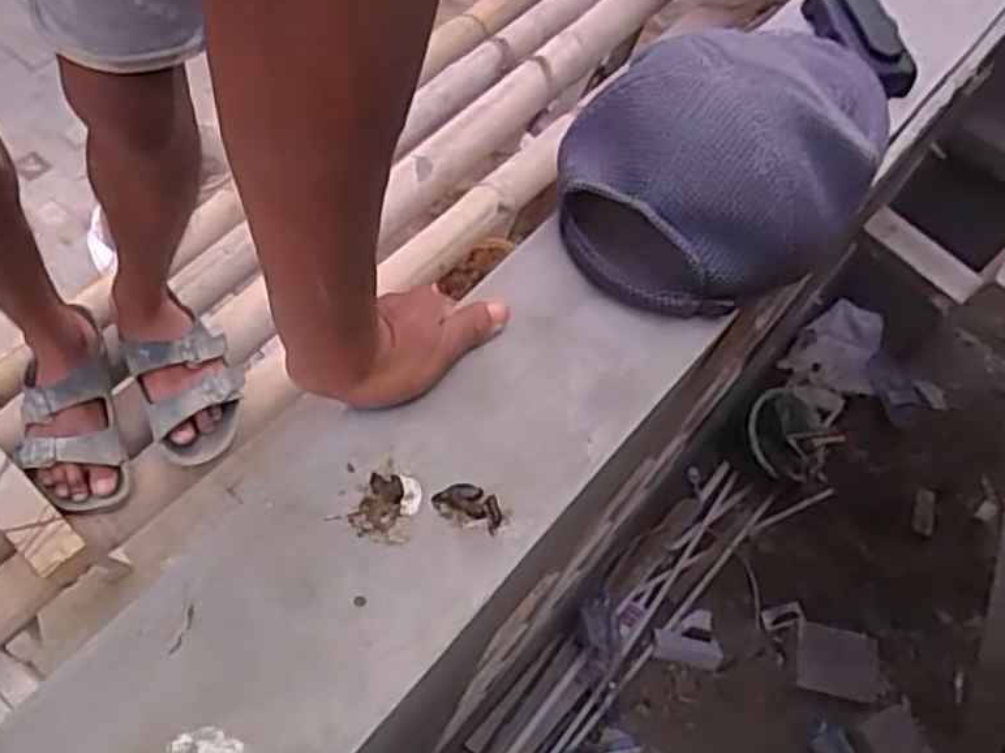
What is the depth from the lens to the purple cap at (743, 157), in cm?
52.9
